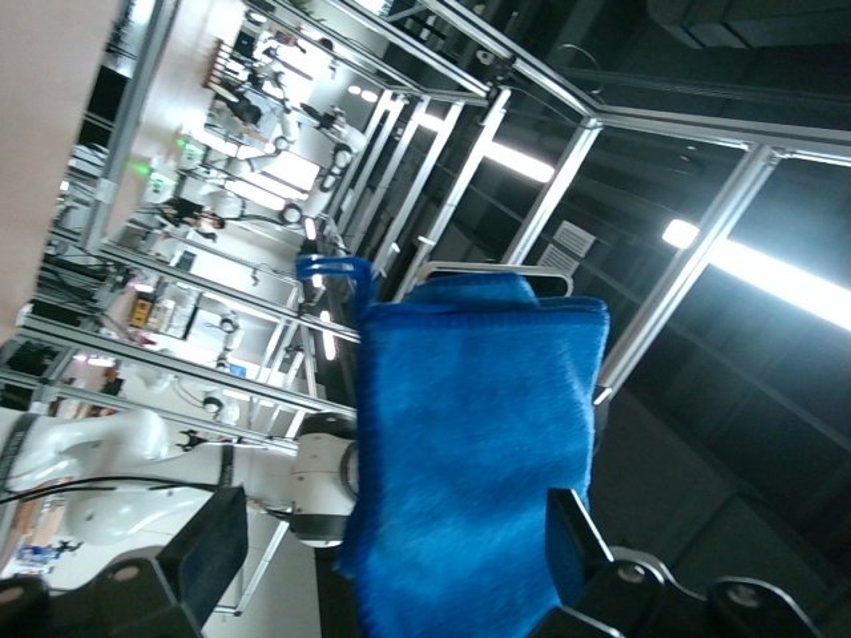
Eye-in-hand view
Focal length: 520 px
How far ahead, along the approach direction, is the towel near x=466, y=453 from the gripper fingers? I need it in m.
0.014 m along the approach axis.
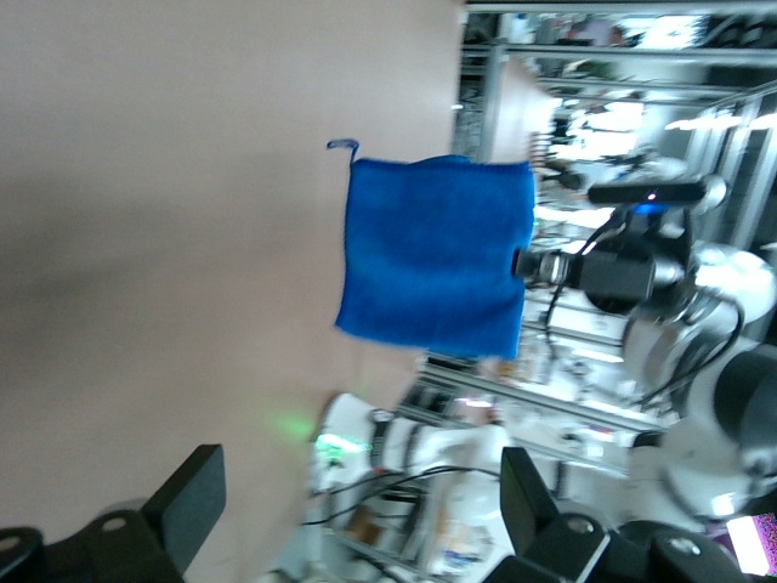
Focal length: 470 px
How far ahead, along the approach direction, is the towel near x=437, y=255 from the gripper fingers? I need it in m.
0.248 m along the approach axis.
